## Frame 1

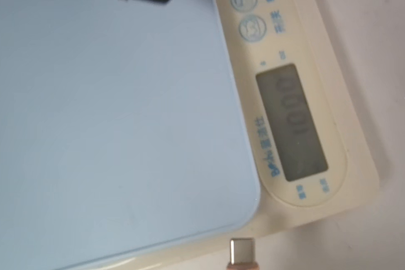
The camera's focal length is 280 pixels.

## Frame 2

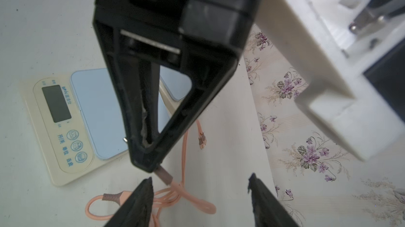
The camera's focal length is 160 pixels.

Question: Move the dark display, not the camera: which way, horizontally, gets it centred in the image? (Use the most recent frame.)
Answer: right

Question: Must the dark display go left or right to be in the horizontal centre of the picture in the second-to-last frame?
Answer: left

